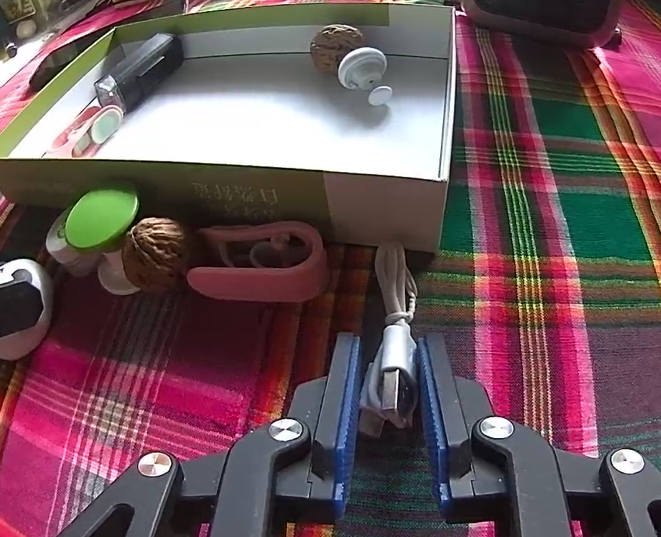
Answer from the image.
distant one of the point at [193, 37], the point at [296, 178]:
the point at [193, 37]
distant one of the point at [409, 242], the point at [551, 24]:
the point at [551, 24]
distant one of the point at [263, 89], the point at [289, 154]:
the point at [263, 89]
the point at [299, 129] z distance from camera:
20 cm
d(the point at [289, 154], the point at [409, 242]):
7 cm
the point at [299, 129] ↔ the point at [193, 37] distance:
13 cm
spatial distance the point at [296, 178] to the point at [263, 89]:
12 cm
